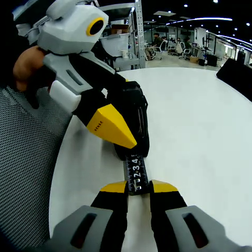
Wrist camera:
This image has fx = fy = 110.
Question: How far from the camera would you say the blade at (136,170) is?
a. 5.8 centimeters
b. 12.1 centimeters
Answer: b

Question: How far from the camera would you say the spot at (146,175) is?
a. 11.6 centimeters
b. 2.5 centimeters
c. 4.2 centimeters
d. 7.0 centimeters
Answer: a

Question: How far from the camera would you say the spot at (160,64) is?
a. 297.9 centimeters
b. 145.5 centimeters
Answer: a

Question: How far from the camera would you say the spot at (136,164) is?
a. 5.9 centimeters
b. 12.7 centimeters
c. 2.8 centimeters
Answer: b

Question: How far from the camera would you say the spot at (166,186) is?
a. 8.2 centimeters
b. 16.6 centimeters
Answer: a

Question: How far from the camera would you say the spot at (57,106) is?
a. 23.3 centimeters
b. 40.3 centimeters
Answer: a

